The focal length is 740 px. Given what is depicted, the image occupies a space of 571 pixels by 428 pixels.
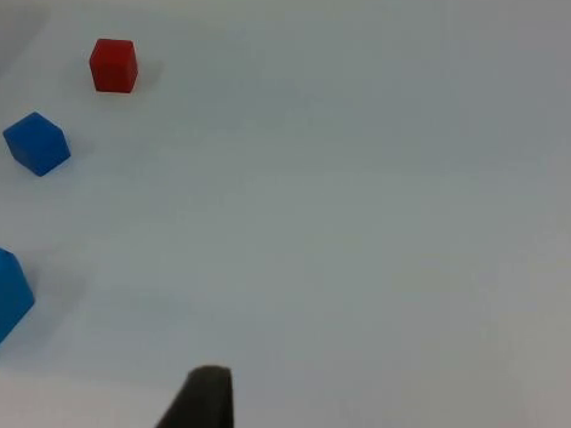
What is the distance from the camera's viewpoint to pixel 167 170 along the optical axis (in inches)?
21.01

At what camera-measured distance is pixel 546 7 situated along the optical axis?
0.669 m

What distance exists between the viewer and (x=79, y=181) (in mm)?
525

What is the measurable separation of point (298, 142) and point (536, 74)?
209 millimetres

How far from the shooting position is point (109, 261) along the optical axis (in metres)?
0.480

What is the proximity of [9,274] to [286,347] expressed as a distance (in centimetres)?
16.7

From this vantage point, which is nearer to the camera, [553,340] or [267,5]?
[553,340]

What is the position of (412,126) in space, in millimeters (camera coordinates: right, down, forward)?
(97, -67, 567)

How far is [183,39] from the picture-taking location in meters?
0.633

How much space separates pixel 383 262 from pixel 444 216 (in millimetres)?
60

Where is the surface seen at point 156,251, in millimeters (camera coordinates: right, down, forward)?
(-85, 25, 486)

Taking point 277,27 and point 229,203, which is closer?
point 229,203

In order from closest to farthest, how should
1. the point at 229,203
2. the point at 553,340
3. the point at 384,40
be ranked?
the point at 553,340 < the point at 229,203 < the point at 384,40

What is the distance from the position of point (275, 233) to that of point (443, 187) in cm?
12.6

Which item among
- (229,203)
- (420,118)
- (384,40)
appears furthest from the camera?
(384,40)

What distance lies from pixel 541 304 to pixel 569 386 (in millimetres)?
55

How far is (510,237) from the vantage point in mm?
498

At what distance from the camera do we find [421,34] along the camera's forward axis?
641 mm

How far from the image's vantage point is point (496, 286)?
472 millimetres

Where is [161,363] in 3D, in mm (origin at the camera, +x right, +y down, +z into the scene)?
(-73, 88, 433)

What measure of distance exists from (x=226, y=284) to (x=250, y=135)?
0.453ft

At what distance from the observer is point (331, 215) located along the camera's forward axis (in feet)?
1.667

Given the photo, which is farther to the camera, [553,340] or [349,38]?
[349,38]
